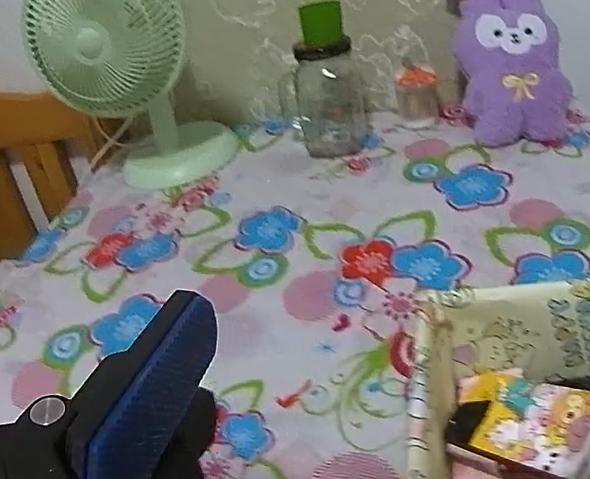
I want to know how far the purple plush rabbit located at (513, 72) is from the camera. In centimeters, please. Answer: 56.8 centimeters
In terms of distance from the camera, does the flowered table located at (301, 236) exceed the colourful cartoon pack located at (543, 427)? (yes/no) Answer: yes
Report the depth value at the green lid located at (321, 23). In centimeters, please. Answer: 58.0 centimeters
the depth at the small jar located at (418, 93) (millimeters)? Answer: 651 millimeters
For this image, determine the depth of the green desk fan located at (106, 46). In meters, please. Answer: 0.537 meters
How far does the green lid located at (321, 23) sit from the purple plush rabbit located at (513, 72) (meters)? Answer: 0.235 meters
